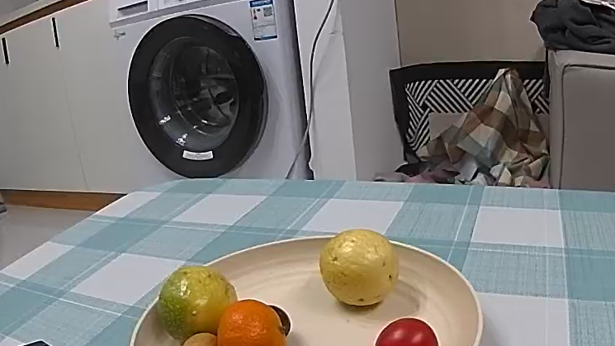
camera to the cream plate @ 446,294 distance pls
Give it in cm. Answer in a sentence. In camera coordinates, the cream plate @ 446,294 has a depth of 30.2cm.
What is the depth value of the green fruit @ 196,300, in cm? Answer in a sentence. Looking through the camera, the green fruit @ 196,300 is about 27.0cm away.
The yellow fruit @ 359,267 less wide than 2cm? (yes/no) no
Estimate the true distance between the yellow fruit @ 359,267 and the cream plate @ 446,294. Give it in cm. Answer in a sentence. distance from the yellow fruit @ 359,267 to the cream plate @ 446,294 is roughly 5.7cm
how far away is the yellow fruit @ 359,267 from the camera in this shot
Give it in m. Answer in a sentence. The camera sees the yellow fruit @ 359,267 at a depth of 0.297m.
